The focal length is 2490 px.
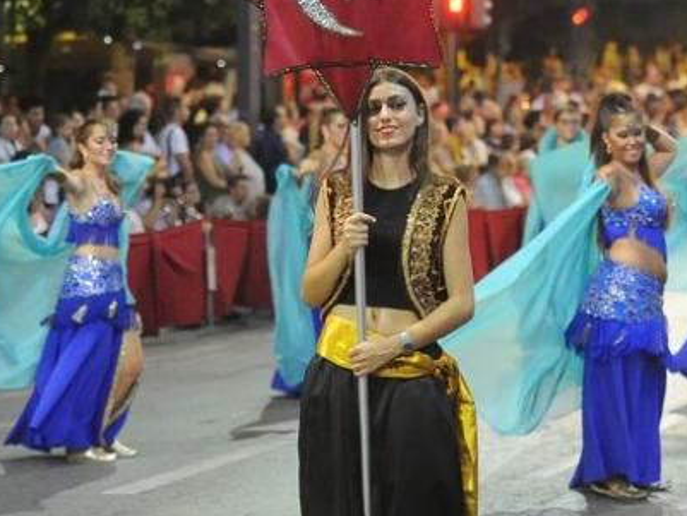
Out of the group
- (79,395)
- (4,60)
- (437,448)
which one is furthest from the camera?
(4,60)

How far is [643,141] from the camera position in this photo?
11722 millimetres

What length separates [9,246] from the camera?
14.1 m

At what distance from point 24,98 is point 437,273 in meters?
28.2

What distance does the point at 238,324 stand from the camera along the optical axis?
854 inches

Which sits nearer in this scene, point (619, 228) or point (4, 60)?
point (619, 228)

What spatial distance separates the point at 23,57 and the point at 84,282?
27285 millimetres

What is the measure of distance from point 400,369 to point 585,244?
420 centimetres

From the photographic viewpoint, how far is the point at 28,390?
16816mm

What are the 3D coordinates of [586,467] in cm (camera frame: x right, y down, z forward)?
(113, 97, 1157)

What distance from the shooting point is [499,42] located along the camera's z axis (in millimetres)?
56320

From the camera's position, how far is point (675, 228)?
15.4 m

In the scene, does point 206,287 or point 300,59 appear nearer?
point 300,59

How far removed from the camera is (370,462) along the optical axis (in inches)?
296

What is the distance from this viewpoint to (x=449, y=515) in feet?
24.7

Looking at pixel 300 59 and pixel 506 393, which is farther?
pixel 506 393

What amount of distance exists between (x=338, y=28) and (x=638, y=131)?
4.08m

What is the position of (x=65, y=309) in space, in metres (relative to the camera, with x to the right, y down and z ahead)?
(-1.48, 0.27, 13.41)

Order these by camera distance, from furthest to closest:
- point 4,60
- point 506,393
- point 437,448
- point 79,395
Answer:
1. point 4,60
2. point 79,395
3. point 506,393
4. point 437,448

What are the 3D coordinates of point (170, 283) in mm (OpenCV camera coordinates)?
(-1444, 214, 20920)

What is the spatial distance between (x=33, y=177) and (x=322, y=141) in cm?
194

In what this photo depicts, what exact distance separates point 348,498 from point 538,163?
7.39 metres

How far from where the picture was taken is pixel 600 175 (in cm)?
1170
